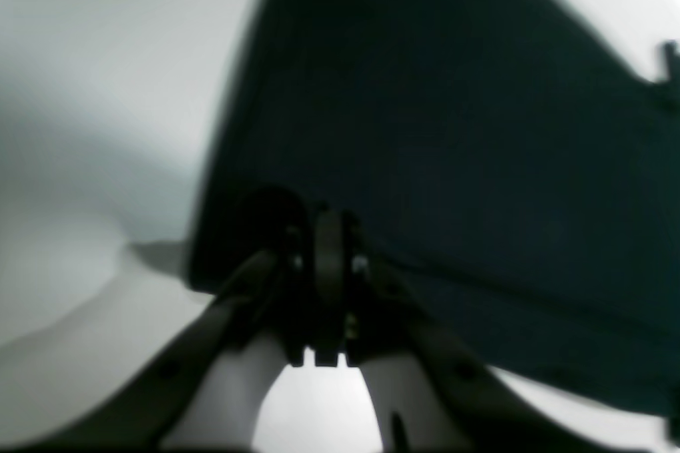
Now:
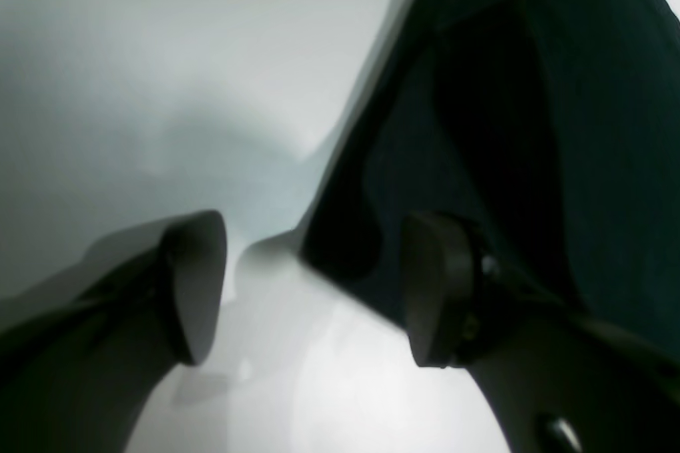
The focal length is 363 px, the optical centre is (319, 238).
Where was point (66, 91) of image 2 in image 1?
[2, 153]
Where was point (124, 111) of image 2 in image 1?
[46, 158]
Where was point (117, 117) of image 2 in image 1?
[42, 164]
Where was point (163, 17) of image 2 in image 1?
[63, 84]
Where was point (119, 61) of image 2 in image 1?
[36, 123]
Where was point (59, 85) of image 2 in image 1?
out of view
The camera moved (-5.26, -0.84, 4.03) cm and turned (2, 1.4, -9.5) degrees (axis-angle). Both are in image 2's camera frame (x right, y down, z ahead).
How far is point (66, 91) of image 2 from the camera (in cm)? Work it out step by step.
Match in image 1: (2, 153)
Lens distortion: small
Without the rotation = (2, 153) rotated by (-2, -1.4, 9.5) degrees = (7, 112)
Disparity in x = 7 - 66 = -59 px
Pixels from centre = 7 - 319 = -312 px
Depth = (focal length * move right - pixels from centre * move ahead) / disparity = (363 * (-5.26) - (-312) * 4.03) / (-59) = (-1909.38 - (-1257.36)) / (-59) = -652.02 / (-59) = 11.1 cm
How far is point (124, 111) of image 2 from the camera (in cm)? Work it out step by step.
Match in image 1: (46, 158)
Lens distortion: small
Without the rotation = (46, 158) rotated by (-2, -1.4, 9.5) degrees = (51, 125)
Disparity in x = 51 - 124 = -73 px
Pixels from centre = 51 - 319 = -268 px
Depth = (focal length * move right - pixels from centre * move ahead) / disparity = (363 * (-5.26) - (-268) * 4.03) / (-73) = (-1909.38 - (-1080.04)) / (-73) = -829.34 / (-73) = 11.4 cm
